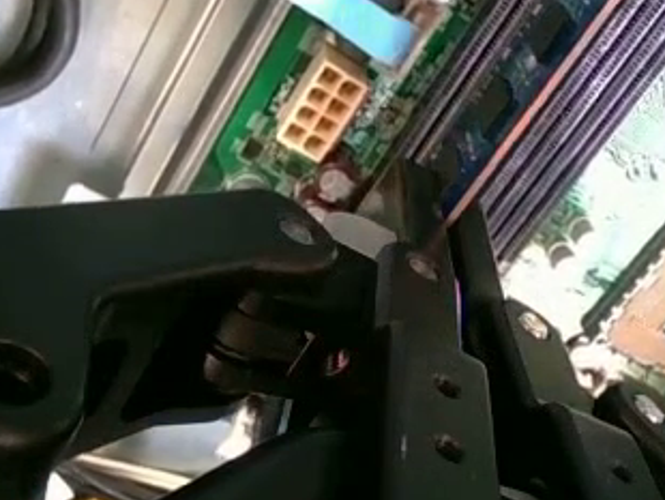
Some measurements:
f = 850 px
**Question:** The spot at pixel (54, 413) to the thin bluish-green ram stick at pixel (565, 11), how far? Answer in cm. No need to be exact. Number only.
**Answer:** 12

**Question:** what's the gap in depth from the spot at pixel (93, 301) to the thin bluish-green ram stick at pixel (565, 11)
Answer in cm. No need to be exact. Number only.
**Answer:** 7

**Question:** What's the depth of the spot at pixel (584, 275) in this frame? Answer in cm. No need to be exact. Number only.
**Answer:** 19

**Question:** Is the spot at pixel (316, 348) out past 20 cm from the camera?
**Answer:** No

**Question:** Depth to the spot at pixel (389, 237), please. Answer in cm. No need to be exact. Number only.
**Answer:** 13

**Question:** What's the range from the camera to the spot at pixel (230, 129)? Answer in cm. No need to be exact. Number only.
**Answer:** 17

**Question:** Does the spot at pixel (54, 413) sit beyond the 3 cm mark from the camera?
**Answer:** Yes

